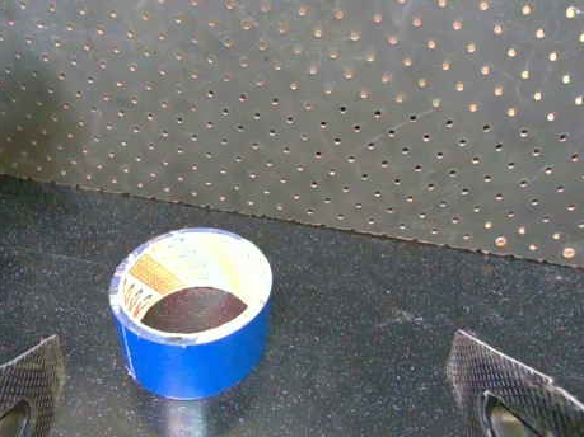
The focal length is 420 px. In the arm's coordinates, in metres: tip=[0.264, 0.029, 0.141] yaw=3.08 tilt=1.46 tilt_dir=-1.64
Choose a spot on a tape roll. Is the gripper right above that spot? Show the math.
Tape roll: pixel (190, 289)
Where the gripper would land: below the image
Offset right in the image ≈ -0.042 m
Offset up in the image ≈ 0.143 m
Image right, in the arm's axes = (cos(yaw), sin(yaw)) = (cos(3.08), sin(3.08)) = (-0.998, 0.062)
Image up, in the arm's axes = (-sin(yaw), cos(yaw)) = (-0.062, -0.998)
Move = offset right × image right + offset up × image up = -0.042 × (-0.998, 0.062) + 0.143 × (-0.062, -0.998) = (0.033, -0.145) m
Target = tip + move = (0.264, 0.029) + (0.033, -0.145) = (0.297, -0.116) m
Distance to move = √(0.033² + (-0.145)²) = 0.149 m
Lined up (within 0.02 m)? 0.149 ≥ 0.02, so no
